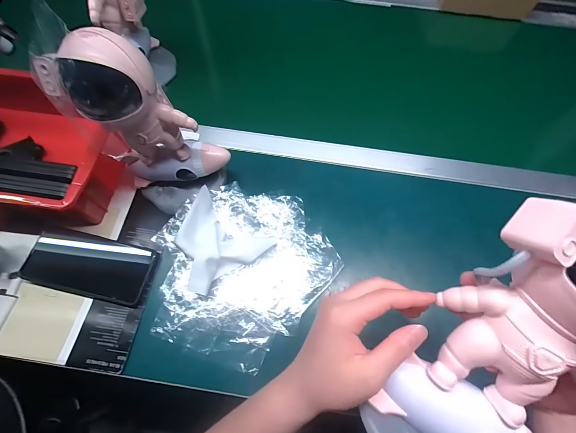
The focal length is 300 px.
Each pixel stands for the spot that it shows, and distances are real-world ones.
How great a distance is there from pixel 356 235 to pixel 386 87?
22.30 inches

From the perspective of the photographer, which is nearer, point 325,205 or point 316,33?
point 325,205

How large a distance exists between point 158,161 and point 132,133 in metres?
0.080

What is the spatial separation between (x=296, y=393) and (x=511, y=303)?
173mm

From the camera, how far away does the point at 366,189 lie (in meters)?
0.466

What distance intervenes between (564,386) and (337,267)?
244 millimetres

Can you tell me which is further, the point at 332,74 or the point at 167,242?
the point at 332,74

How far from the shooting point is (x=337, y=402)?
0.212 m

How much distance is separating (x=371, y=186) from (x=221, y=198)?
0.235 m

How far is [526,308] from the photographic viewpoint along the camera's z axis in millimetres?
201

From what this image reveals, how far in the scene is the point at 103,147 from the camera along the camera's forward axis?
0.377 metres

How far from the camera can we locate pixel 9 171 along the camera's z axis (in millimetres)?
341

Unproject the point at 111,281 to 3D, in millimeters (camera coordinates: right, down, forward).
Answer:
(-322, 119, 539)

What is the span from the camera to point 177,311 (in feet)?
1.243

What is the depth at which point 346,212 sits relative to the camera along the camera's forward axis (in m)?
0.450

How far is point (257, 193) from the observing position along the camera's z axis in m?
0.451

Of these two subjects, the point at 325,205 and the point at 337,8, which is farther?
the point at 337,8

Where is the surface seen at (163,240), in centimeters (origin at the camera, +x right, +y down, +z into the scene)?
(-17.0, 3.2, 40.3)

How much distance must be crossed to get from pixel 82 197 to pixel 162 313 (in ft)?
0.562

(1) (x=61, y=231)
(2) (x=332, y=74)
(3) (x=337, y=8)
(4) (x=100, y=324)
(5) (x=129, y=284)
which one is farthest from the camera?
(2) (x=332, y=74)

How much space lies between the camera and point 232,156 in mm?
466

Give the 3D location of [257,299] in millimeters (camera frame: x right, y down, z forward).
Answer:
(-40, 110, 390)

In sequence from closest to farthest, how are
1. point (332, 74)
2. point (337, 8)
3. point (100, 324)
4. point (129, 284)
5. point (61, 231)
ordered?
point (100, 324) < point (61, 231) < point (129, 284) < point (337, 8) < point (332, 74)
